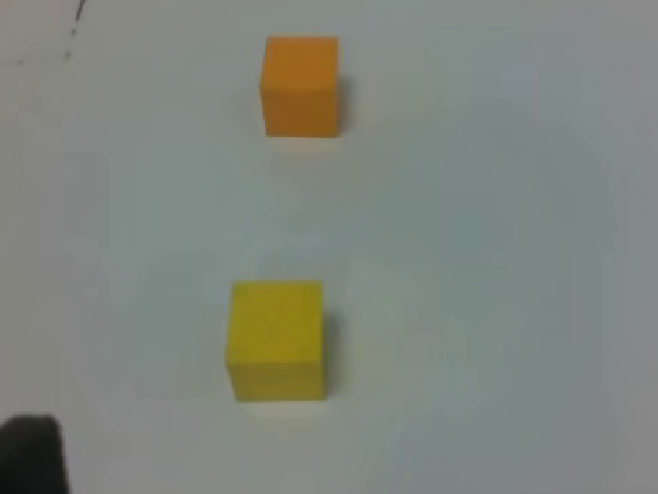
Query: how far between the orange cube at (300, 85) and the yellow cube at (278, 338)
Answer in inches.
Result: 5.7
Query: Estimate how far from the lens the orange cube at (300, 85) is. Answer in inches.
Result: 17.0
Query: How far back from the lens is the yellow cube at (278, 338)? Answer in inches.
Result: 13.9
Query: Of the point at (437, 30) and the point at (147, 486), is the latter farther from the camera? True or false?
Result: false
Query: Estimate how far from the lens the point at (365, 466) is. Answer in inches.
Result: 14.1
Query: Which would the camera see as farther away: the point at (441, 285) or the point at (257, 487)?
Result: point at (441, 285)
